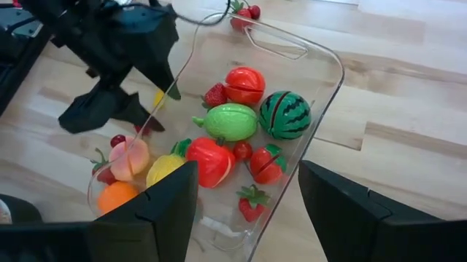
Which answer, right or left, is the mistaken side of the gripper where the watermelon sits in the camera view?

left

If this photo were mirrored horizontally, on which side of the gripper would the watermelon appear, right or left?

left

